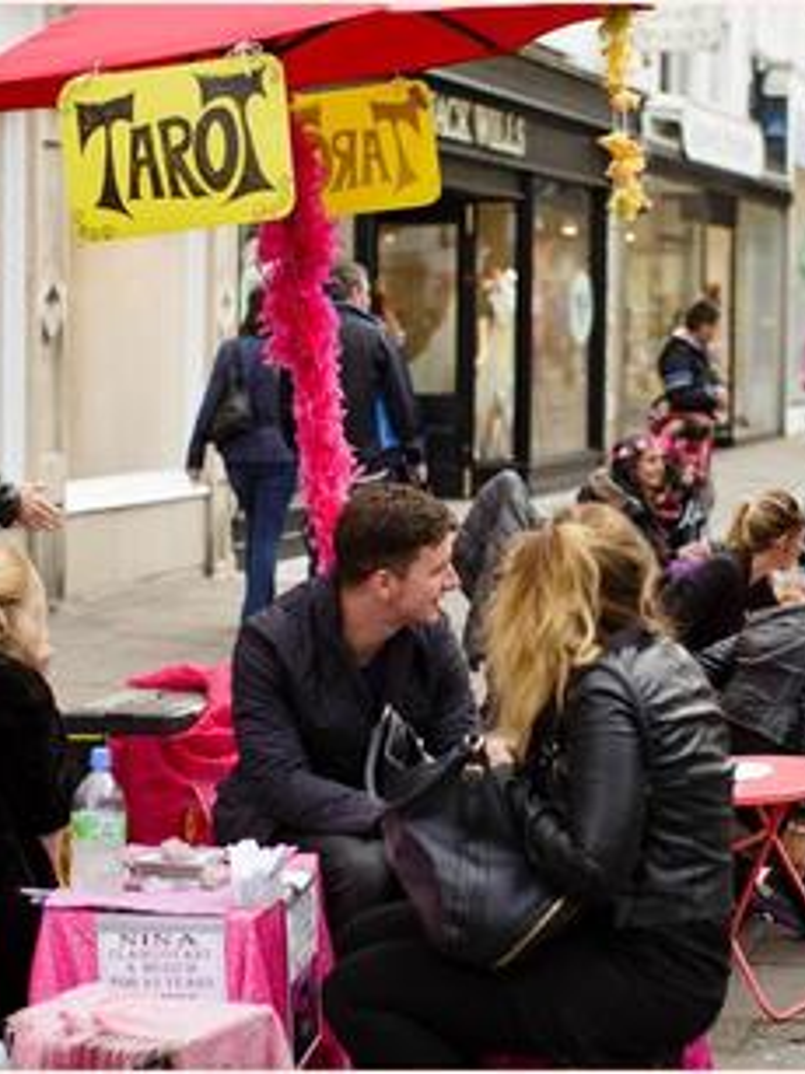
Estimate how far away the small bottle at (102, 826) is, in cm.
484.8
